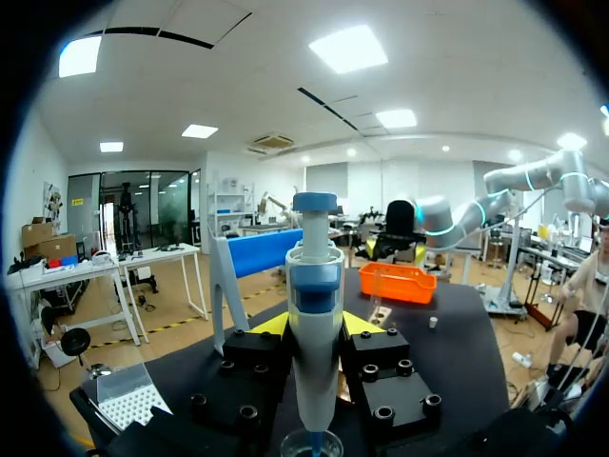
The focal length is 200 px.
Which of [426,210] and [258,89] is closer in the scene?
[426,210]

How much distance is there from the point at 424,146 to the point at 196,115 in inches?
177.44

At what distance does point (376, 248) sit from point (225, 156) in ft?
16.975

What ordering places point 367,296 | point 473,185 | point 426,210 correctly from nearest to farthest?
point 426,210
point 367,296
point 473,185

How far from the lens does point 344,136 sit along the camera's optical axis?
12.773 feet

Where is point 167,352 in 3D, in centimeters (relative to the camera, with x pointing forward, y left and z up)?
(111.8, 118.8, -93.1)

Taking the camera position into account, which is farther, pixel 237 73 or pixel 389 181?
pixel 389 181

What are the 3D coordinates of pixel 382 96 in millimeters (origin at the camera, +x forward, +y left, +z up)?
(2110, -908, 1896)

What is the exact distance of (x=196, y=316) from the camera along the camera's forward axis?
5.774 ft

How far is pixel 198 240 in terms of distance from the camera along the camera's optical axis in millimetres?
5418

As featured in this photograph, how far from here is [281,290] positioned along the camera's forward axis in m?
2.587

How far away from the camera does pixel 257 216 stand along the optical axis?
5284 millimetres

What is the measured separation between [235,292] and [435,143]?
4.564m

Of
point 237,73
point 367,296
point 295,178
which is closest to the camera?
point 367,296

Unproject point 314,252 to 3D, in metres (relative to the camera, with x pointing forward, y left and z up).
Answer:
(0.090, 0.000, -0.007)

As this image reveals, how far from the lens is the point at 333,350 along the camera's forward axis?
3.74 inches

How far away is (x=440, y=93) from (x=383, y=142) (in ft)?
6.973

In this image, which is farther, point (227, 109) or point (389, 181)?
point (389, 181)

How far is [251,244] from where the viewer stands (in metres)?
0.357

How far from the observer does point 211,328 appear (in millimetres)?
1586

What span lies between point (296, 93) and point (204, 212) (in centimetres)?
363.3

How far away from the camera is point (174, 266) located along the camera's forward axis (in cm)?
339.8

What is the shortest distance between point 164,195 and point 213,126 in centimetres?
295.0
